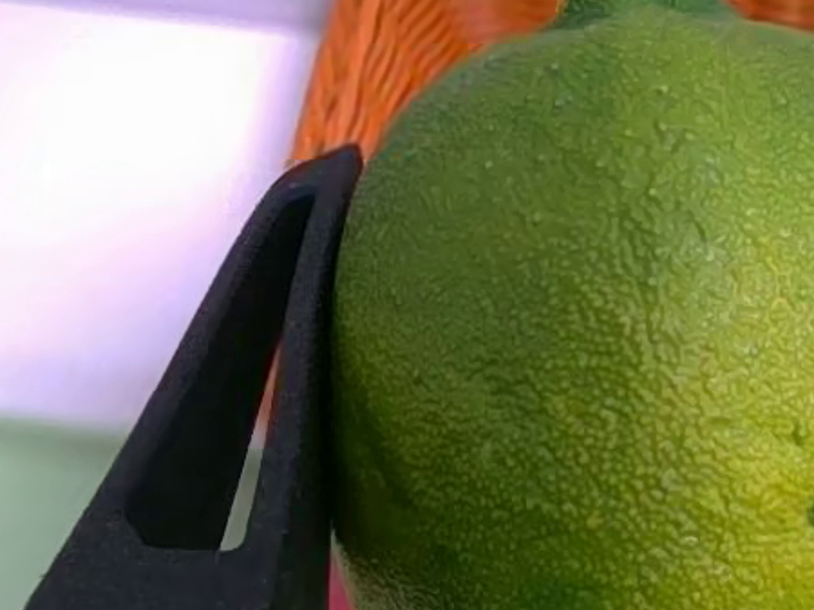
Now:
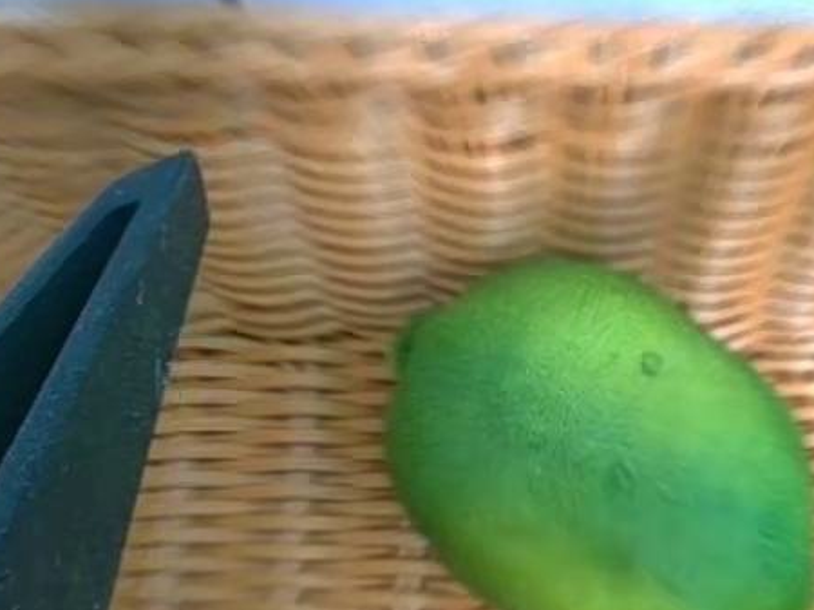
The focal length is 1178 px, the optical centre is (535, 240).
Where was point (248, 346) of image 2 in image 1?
hidden
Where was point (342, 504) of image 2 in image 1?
hidden
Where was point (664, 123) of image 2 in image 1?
out of view
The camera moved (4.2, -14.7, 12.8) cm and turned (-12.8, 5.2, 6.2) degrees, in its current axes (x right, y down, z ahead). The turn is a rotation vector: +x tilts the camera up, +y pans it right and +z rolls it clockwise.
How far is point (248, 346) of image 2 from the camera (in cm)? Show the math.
Match in image 1: hidden, so can't triangulate
Depth by eye: about 25.5 cm
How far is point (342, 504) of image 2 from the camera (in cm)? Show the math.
Match in image 1: hidden, so can't triangulate
Depth by eye: about 24.5 cm
